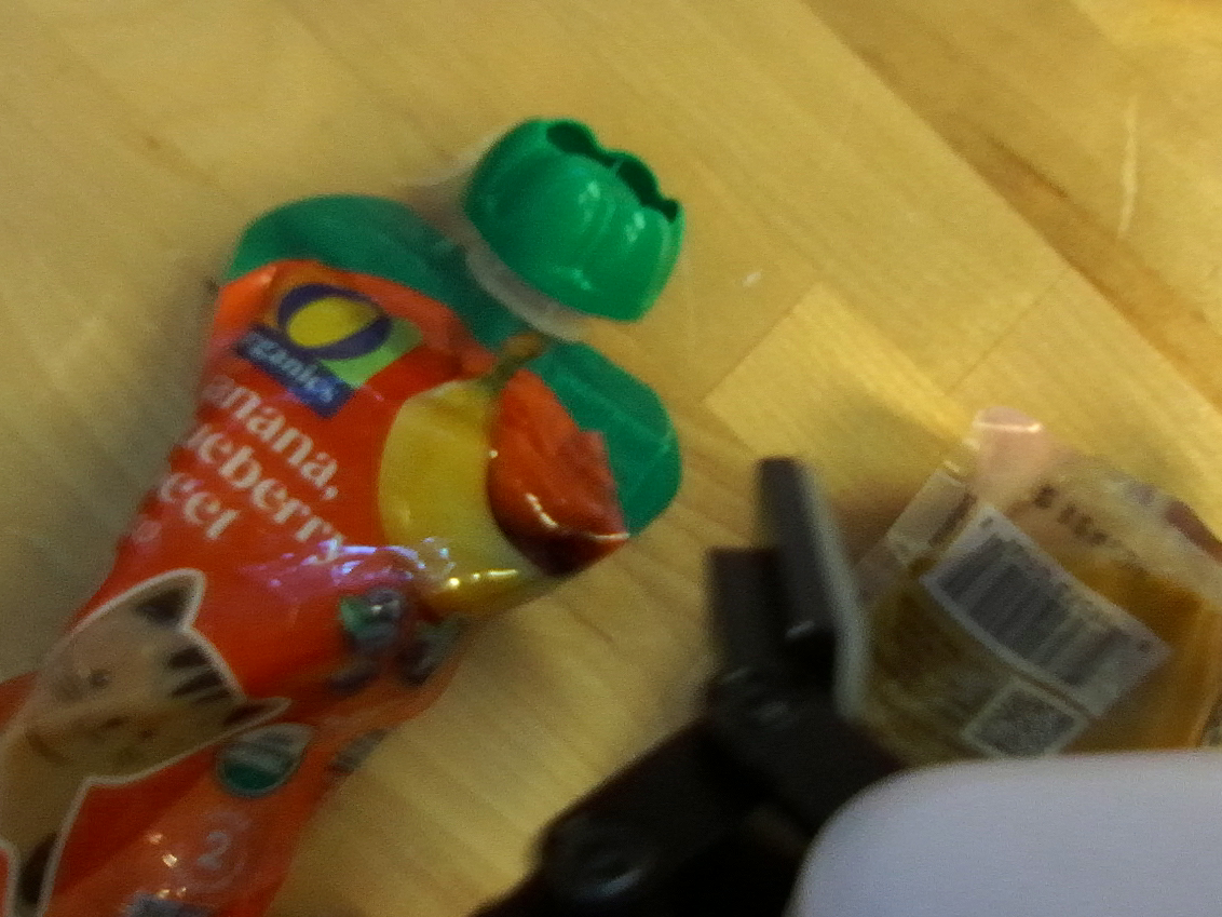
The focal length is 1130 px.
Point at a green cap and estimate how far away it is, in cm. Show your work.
Pixel: (575, 220)
Edge pixels: (482, 159), (668, 274)
Apparent span = √((668 - 482)² + (274 - 159)²) = 219 px
Physical span ≈ 2.9 cm
Distance from the camera = focal length · physical span / apparent span = 1130 · 2.9 / 219 = 15.0 cm
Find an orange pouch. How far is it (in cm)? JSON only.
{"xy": [424, 455], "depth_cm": 16.0}
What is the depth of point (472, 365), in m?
0.167
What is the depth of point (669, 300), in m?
0.180
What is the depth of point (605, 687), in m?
0.186
